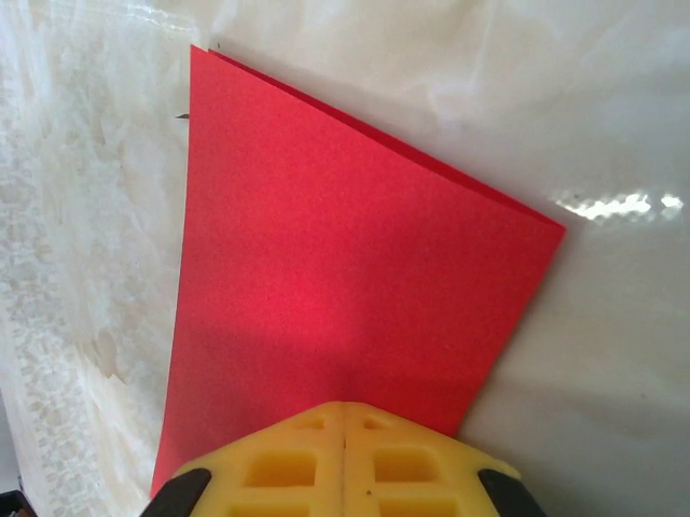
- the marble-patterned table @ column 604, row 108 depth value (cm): 5.3
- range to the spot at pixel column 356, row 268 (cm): 7.9
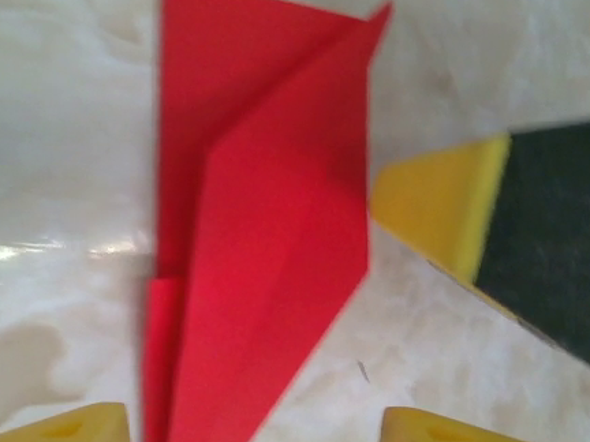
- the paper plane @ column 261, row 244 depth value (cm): 19.1
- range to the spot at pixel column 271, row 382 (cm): 19.4
